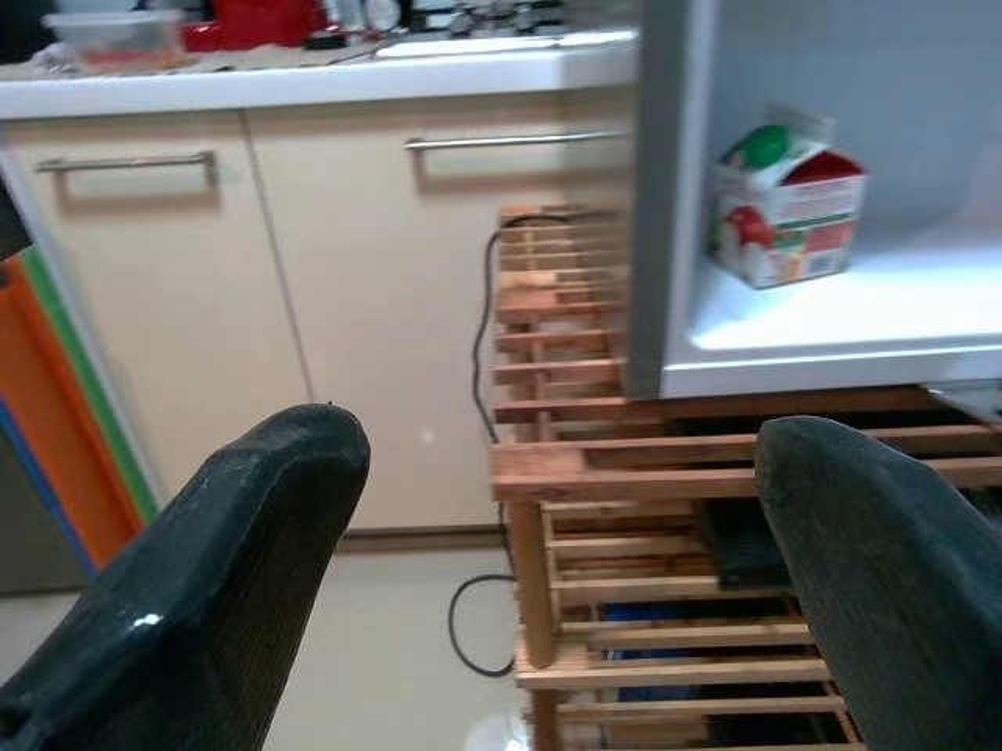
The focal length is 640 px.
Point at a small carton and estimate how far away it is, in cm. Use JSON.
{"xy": [788, 188], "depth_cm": 39.6}
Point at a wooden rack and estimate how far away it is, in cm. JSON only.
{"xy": [606, 476], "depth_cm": 34.5}
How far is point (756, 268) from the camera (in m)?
0.426
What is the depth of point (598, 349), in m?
0.490
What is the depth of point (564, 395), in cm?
45.8
